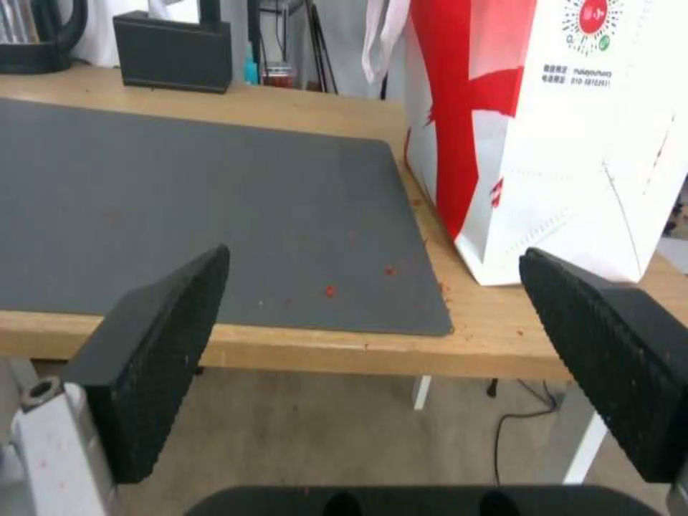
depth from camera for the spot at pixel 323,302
approx. 12.1 in
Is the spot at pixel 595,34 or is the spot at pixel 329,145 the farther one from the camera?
the spot at pixel 329,145
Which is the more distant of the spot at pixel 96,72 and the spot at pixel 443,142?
the spot at pixel 96,72
